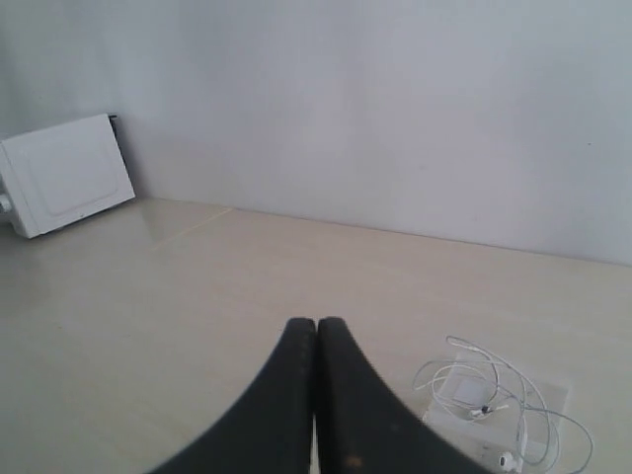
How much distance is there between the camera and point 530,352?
532 mm

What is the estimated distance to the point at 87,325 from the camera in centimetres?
75.2

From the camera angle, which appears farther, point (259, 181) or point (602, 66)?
point (259, 181)

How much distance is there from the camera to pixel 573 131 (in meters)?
0.630

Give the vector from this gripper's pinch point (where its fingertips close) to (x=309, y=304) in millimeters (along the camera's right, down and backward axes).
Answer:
(-7, 94, -583)

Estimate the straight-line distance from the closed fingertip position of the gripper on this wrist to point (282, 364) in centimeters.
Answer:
2.9

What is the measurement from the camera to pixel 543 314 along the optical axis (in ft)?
1.943

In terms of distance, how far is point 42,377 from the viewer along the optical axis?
64.2cm

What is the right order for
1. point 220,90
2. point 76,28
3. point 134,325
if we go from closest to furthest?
point 134,325
point 220,90
point 76,28

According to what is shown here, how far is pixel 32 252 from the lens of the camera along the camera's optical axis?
3.638ft

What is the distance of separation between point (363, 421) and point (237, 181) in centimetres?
107.3

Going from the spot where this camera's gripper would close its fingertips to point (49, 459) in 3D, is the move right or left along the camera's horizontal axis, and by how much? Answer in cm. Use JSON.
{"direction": "left", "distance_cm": 27.2}

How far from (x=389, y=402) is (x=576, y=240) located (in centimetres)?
70.6

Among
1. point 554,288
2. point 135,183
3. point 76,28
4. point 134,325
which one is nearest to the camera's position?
point 554,288

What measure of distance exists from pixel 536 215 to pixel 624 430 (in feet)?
1.146

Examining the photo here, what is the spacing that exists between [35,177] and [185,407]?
0.828 meters

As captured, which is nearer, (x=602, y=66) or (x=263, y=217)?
(x=602, y=66)

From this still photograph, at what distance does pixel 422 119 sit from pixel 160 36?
0.635 meters

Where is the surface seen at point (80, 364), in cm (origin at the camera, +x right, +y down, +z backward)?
(-31.2, 19.6, -65.4)

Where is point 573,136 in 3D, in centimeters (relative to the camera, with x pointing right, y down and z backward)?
(33.3, -10.4, -63.3)

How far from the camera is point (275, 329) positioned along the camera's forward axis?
65.8cm

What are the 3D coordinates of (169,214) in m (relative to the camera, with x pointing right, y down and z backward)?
(-0.358, -0.007, -1.202)

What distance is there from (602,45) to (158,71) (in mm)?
901

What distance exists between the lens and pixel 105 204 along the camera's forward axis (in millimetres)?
1265

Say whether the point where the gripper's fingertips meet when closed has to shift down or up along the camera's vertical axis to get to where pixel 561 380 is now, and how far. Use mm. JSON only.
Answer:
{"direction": "down", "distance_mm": 129}

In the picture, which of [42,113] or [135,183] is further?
[42,113]

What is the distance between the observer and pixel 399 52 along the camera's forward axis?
2.401 ft
